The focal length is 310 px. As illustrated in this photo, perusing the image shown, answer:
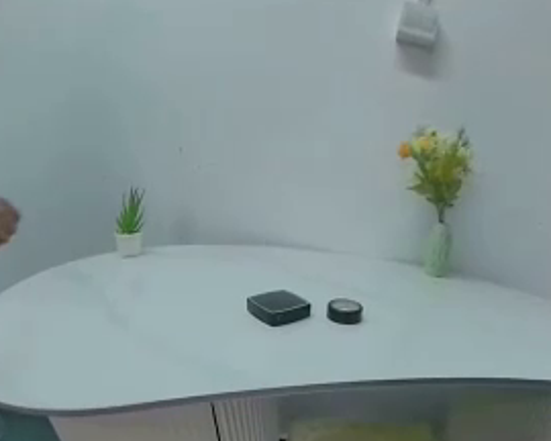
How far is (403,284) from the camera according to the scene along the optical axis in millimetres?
618

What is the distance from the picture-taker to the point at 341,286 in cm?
57.8

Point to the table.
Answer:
[149, 356]

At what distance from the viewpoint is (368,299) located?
1.706 feet

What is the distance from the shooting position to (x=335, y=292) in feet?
1.792
